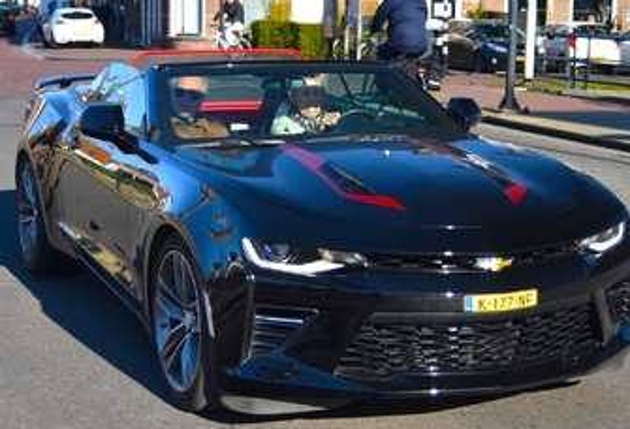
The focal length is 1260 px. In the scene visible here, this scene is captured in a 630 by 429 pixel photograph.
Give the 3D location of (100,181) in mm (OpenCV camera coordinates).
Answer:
(-1046, -161, 6185)

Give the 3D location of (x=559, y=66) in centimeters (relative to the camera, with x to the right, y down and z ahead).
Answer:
(679, -410, 3469)

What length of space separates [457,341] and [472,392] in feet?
0.64

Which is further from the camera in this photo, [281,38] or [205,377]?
[281,38]

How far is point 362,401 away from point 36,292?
9.37 ft

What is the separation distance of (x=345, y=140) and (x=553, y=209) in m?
1.19

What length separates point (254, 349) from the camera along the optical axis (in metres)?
4.57

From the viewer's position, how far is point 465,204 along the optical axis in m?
4.69

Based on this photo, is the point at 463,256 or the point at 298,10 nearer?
the point at 463,256

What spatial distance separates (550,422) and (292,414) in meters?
1.00

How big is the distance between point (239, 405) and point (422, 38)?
12.1m

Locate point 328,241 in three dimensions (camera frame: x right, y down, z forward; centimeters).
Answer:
(5, 10, 448)

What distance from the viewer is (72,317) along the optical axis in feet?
21.6

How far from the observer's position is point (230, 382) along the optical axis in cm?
461

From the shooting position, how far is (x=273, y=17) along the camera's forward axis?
35.9 m

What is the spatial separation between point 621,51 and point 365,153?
3011cm

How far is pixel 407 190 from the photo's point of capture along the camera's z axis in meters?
4.79

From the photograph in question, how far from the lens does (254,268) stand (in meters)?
4.51

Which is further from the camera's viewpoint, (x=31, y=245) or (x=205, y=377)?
(x=31, y=245)

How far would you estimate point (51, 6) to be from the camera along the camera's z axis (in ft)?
184

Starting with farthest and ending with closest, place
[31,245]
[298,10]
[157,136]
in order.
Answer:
[298,10] → [31,245] → [157,136]

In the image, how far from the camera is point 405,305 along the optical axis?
438 cm

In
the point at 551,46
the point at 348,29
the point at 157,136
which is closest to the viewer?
the point at 157,136
